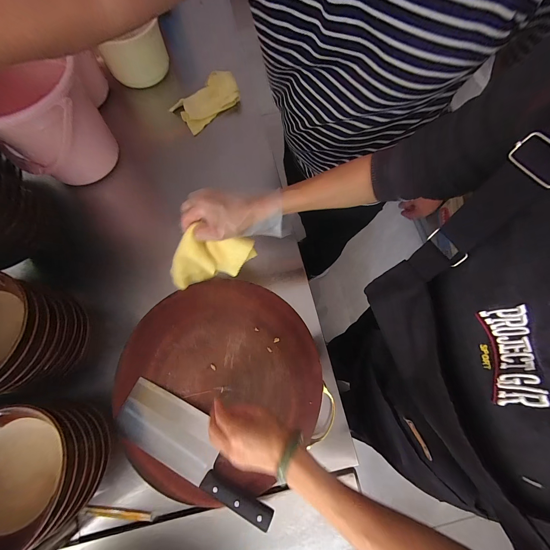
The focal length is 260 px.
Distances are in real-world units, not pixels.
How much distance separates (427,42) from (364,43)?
7.5 cm

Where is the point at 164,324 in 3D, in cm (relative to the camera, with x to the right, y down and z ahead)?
(-22.4, 10.0, 52.1)

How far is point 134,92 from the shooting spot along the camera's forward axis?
0.83m

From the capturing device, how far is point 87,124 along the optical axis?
1.938ft

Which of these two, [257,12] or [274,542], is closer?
[257,12]

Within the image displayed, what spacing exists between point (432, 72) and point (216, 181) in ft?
3.00

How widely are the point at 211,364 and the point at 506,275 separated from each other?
1.514 ft

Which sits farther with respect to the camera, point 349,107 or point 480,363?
point 349,107

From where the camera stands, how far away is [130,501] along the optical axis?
0.59m

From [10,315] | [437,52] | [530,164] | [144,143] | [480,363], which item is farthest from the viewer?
[144,143]

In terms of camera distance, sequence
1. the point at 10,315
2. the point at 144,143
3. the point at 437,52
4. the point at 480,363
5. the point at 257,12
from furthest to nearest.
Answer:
the point at 144,143 → the point at 10,315 → the point at 257,12 → the point at 437,52 → the point at 480,363

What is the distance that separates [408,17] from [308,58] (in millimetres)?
153

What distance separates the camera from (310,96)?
43.5cm

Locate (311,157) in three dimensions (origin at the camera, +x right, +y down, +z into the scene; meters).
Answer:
(0.079, -0.253, 0.553)

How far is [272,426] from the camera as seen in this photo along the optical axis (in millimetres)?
357

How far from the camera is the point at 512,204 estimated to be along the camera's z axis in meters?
0.18

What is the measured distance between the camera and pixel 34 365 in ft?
1.35

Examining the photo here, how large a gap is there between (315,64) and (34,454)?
0.73 meters

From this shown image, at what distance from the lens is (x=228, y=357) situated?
0.50m

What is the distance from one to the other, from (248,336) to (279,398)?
127mm

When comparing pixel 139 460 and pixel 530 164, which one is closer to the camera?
pixel 530 164

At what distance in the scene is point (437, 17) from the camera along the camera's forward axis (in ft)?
0.87

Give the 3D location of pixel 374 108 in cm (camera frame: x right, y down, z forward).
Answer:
(15.0, -24.9, 38.5)
